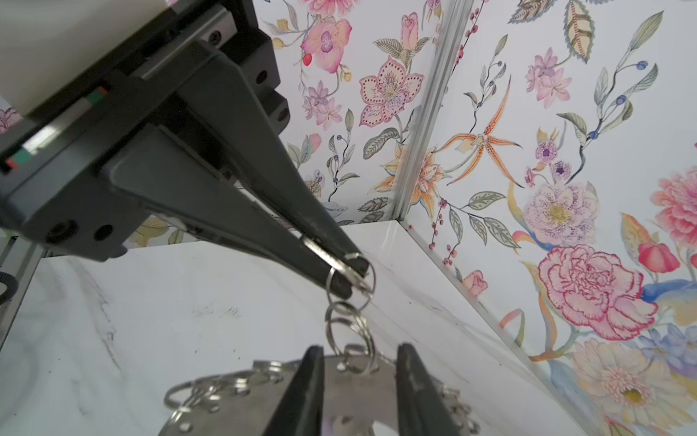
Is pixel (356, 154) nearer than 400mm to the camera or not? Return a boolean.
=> false
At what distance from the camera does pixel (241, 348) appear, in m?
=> 0.486m
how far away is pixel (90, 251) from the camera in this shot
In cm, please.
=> 11.7cm
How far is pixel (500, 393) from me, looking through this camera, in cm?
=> 51.8cm
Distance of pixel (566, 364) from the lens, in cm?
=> 56.0cm
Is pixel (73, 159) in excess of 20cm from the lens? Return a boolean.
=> false
